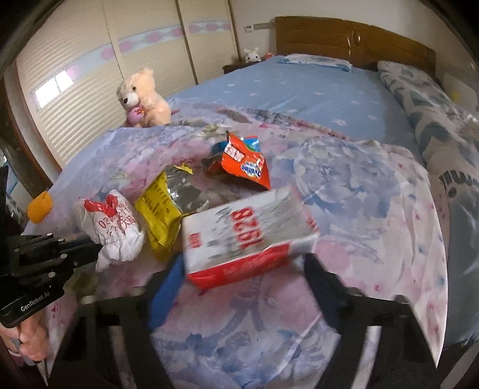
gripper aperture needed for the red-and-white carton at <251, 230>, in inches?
About 2.1 in across.
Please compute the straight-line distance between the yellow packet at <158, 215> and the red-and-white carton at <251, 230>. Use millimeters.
About 72 mm apart.
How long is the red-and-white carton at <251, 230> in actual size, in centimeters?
Estimated 8.4 cm.
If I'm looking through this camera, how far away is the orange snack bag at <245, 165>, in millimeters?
Roughly 162 mm.
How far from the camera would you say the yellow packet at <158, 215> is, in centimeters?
Roughly 13.0 cm from the viewpoint.
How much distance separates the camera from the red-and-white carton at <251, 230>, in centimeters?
Maybe 11.5 cm.
